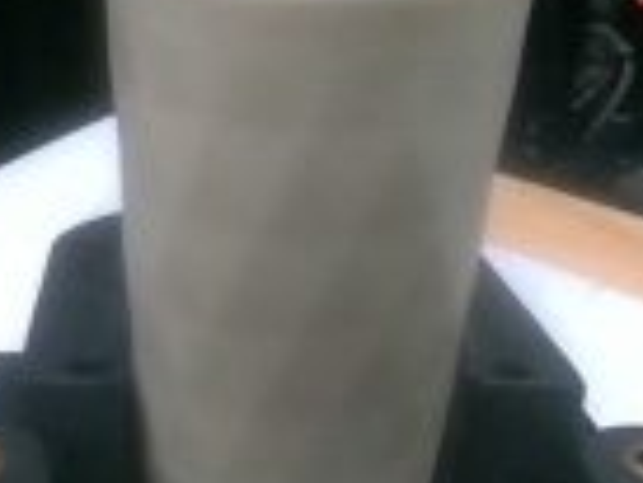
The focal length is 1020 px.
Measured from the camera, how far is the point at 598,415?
35.4cm

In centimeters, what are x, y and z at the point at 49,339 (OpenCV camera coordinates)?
(-2.2, 0.8, 8.0)

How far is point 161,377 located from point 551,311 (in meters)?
0.35

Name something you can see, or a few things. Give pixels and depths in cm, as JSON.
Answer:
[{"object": "brush handle", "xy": [316, 344], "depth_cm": 6.6}]

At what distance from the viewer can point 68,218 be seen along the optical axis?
458 millimetres

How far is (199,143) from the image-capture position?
0.06 meters

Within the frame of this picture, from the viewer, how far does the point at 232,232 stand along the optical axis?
0.06 metres

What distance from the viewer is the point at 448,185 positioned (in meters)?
0.06

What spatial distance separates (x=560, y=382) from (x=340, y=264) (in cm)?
2.4

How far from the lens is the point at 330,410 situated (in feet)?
0.23

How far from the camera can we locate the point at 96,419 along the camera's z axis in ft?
0.25

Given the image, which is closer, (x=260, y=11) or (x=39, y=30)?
(x=260, y=11)

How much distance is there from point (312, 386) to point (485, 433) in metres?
0.02

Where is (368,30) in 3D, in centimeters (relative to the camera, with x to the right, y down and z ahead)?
(0.2, -1.1, 5.6)

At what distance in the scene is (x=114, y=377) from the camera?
2.99 inches

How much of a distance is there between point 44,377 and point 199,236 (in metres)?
0.02

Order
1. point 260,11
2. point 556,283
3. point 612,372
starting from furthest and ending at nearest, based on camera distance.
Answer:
point 556,283, point 612,372, point 260,11
